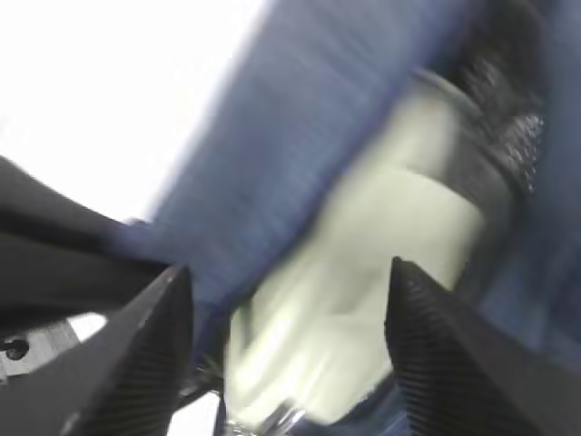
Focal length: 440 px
viewer distance to the spot at pixel [45, 388] = 6.7 centimeters.
viewer distance to the spot at pixel [106, 56] = 51.0 centimeters.
which nearer the spot at pixel [428, 291] vs the spot at pixel [471, 354] = The spot at pixel [471, 354].
Distance (the spot at pixel [106, 56], the spot at pixel [428, 291]) = 51.0 centimeters.
lens-to-spot at pixel [152, 132] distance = 45.0 centimeters.
distance from camera to the spot at pixel [126, 374] = 7.5 centimeters.
distance camera to the spot at pixel [161, 371] = 9.5 centimeters.
